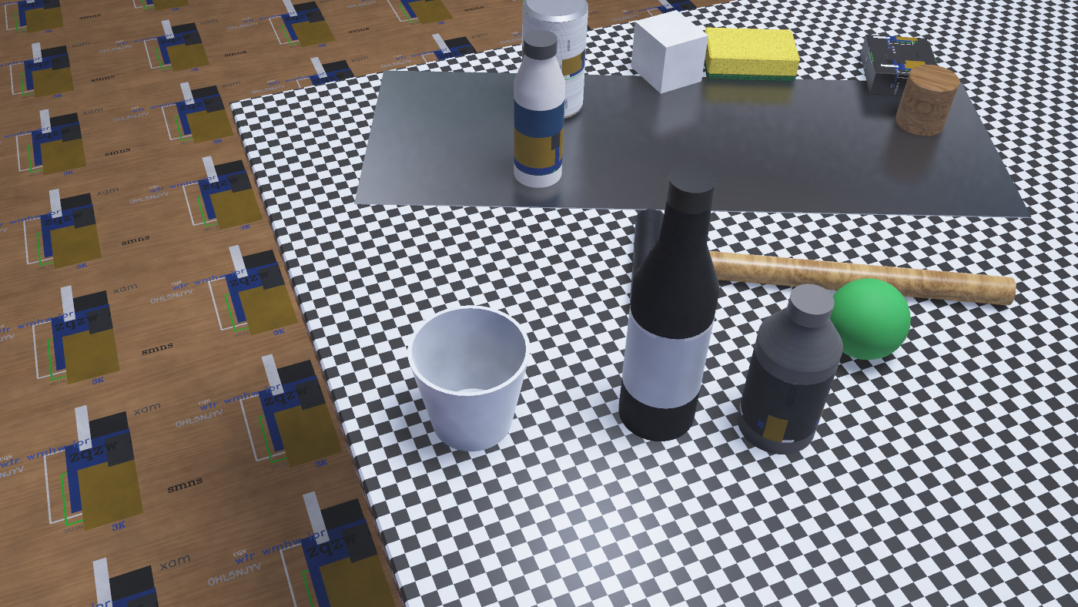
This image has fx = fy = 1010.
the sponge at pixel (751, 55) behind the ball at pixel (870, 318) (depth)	326mm
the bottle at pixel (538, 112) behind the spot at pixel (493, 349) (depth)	154mm
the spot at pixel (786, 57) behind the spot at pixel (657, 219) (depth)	194mm
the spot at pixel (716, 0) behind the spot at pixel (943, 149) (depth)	1610mm
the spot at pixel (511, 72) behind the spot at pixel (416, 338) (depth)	403mm
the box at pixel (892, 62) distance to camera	1117mm
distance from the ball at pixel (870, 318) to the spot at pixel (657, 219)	219mm
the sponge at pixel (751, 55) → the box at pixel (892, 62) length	156mm
